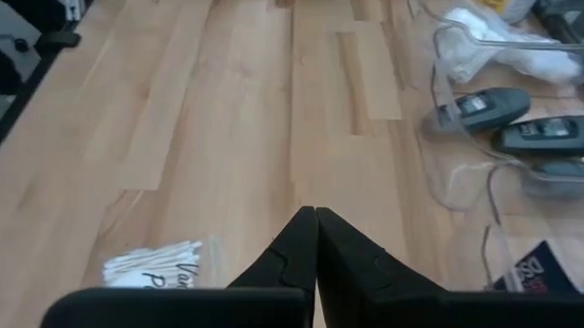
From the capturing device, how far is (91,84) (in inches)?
17.39

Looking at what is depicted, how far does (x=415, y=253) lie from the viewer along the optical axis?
12.58 inches

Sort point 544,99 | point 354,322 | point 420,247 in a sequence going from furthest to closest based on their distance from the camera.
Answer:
point 544,99, point 420,247, point 354,322

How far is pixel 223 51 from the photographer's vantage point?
1.585 ft

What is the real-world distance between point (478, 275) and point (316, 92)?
10.63 inches

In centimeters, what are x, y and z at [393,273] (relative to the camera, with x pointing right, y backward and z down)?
(1.9, -6.5, 2.1)

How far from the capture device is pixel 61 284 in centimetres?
29.8

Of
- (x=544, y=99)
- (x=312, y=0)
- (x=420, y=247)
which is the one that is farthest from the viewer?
(x=312, y=0)

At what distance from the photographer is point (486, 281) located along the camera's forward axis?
0.31 metres

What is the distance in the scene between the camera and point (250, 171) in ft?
1.21

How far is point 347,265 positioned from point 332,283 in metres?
0.01

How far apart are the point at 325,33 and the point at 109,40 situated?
0.32 meters

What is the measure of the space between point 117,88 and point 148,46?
0.288ft

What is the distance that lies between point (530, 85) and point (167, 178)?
0.47 metres

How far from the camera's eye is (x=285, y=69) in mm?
464

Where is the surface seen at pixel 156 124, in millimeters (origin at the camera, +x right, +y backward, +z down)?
(-161, -404, -47)

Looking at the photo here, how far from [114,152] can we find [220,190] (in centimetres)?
13.3

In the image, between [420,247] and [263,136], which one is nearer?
[420,247]

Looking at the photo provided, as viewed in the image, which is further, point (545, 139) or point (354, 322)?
point (545, 139)

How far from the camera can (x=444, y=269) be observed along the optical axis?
312 mm

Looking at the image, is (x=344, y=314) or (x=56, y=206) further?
(x=56, y=206)

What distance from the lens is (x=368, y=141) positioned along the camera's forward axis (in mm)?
394

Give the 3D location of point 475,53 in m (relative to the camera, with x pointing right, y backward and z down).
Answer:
(0.230, -0.426, -0.139)
